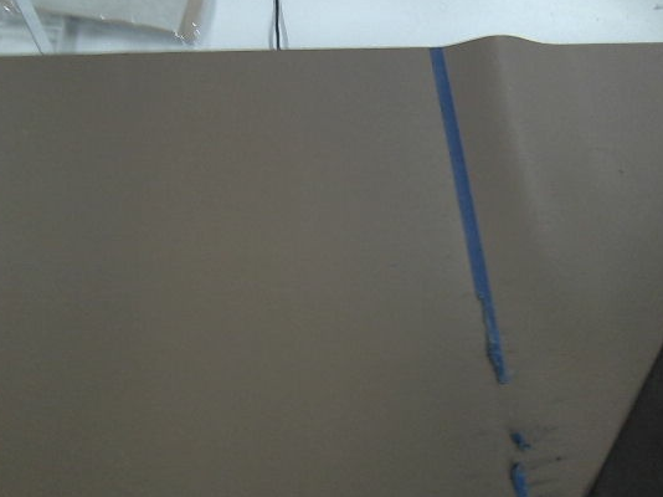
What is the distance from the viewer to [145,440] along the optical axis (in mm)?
291

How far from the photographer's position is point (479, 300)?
0.34 meters

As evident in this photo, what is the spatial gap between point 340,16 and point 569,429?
16.45 inches

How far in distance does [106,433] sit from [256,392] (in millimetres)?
78

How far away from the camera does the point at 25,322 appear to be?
307mm

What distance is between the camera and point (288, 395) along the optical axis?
0.31 meters

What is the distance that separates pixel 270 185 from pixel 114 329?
12.4 centimetres

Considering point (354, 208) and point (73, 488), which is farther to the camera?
point (354, 208)

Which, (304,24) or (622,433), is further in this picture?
(304,24)

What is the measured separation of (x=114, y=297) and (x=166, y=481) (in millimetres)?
102

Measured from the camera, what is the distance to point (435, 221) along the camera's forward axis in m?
0.36

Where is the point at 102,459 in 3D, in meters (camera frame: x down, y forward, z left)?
(0.105, 0.285, 0.114)

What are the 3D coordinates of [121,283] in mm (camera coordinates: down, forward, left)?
(20, 321, 118)

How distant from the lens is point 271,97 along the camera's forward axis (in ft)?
1.26

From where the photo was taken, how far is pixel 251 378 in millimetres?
310

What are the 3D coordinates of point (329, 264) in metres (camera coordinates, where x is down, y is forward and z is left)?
(0.009, 0.341, 0.001)

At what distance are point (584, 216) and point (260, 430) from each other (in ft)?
0.80

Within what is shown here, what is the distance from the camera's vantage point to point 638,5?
0.61m

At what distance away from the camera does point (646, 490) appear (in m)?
0.31

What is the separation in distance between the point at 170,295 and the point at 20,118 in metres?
0.15

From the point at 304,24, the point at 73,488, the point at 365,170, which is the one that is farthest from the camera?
the point at 304,24

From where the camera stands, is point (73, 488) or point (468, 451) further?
point (468, 451)

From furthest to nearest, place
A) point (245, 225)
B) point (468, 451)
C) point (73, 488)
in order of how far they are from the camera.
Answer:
point (245, 225) → point (468, 451) → point (73, 488)
